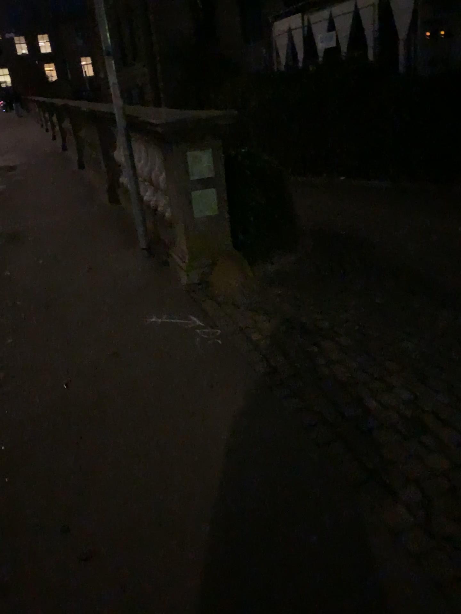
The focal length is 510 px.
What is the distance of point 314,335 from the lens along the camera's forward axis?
278 centimetres

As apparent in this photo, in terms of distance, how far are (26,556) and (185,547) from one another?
1.66 ft

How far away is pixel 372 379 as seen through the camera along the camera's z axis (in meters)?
2.35

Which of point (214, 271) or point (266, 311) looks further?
point (214, 271)

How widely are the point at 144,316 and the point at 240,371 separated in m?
0.89

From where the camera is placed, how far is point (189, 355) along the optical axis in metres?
2.63

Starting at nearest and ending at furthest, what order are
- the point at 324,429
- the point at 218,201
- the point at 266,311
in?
the point at 324,429
the point at 266,311
the point at 218,201

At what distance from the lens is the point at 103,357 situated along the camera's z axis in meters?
2.69

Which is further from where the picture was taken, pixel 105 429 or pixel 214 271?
pixel 214 271

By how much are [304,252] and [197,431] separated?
2737mm

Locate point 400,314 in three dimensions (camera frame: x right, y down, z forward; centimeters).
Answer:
(104, 8, 310)

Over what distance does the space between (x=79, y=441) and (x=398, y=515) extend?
1.25m

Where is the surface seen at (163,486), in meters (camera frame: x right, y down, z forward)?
(-0.23, 0.66, 1.81)

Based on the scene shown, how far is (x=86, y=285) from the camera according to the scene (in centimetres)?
367

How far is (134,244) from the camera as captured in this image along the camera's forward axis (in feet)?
14.4

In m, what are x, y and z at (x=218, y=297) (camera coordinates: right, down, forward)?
(-0.07, -0.02, 3.27)

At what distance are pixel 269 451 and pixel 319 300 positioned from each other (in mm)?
1548

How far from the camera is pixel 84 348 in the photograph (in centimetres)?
282

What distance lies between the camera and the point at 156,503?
1.74m

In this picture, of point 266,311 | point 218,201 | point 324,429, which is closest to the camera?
point 324,429

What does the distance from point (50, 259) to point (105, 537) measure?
3.16m

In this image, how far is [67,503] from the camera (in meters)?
1.78
